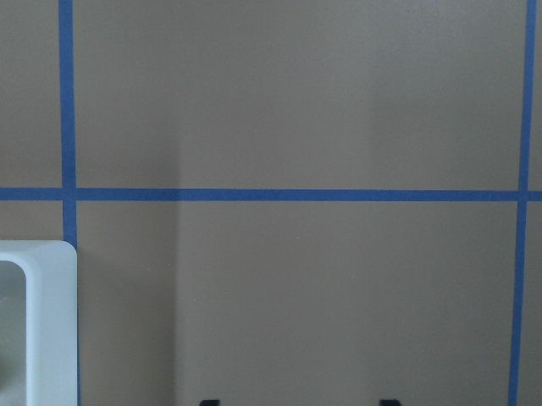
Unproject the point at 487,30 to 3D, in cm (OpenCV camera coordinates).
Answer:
(19.6, -15.9, 35.6)

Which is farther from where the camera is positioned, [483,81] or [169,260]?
[483,81]

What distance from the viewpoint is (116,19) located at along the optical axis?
1.000ft

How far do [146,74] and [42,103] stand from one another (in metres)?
0.081

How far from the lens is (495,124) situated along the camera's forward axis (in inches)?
14.29

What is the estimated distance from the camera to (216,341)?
13.11 inches

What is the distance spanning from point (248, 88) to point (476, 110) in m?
0.209

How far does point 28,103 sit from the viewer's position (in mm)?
298

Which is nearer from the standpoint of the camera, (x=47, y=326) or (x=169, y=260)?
(x=47, y=326)

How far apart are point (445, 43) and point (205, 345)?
337mm

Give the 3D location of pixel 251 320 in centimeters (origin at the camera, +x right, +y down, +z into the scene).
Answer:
(-1.7, 9.8, 33.7)

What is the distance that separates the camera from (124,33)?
307mm

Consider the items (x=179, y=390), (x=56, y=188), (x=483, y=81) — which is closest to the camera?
(x=56, y=188)

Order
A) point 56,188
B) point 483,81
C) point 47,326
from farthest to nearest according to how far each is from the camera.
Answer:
point 483,81 > point 56,188 > point 47,326

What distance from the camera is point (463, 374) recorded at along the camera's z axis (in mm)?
373

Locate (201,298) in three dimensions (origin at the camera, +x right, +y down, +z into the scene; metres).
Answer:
(-0.058, 0.078, 0.329)

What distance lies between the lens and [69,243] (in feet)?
1.012

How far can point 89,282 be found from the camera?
314 mm

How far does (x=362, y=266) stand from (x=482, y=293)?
0.403 feet

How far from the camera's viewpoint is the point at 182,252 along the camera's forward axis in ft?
1.063

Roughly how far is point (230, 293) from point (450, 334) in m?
0.210

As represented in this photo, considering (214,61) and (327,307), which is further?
(327,307)

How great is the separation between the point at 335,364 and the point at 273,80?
0.830 ft
